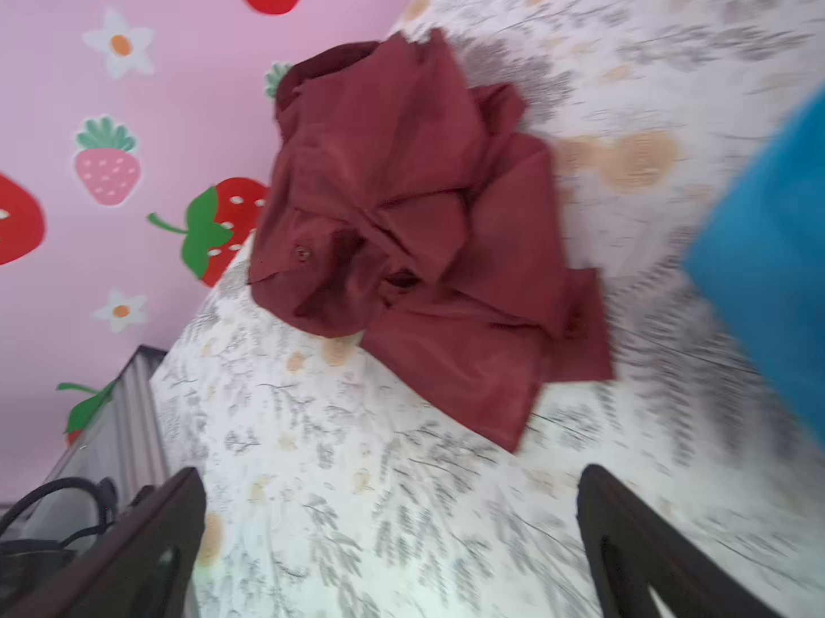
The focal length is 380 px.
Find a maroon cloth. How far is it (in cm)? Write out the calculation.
Location: (407, 239)
Edges: (280, 129), (604, 317)
Size in the image = √((604 - 280)² + (317 - 129)²) = 375 px
Real size ≈ 26.9 cm
Depth = focal length · real size / size in the image = 380 · 26.9 / 375 = 27.3 cm
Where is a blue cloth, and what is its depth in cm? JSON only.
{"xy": [816, 256], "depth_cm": 15.8}
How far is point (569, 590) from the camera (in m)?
0.191
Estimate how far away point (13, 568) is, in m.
0.247
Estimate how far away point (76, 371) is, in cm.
53.0
